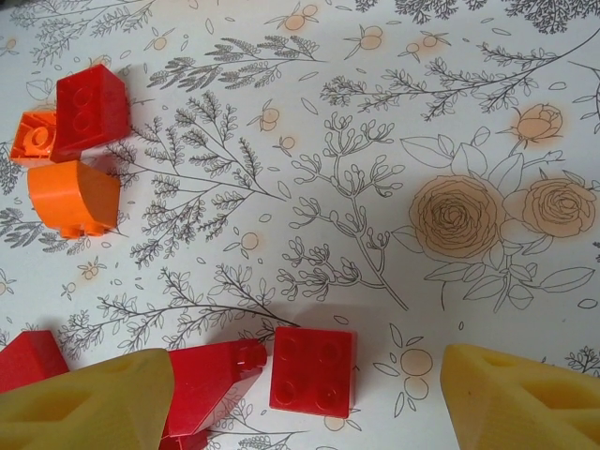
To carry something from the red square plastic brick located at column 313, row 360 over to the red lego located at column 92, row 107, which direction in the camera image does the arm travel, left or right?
Left.
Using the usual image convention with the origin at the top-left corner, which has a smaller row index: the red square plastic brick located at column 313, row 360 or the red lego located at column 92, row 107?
The red lego.
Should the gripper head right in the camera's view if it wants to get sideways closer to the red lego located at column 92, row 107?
No.
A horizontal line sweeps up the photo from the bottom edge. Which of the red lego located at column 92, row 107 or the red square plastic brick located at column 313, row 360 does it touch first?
The red square plastic brick.
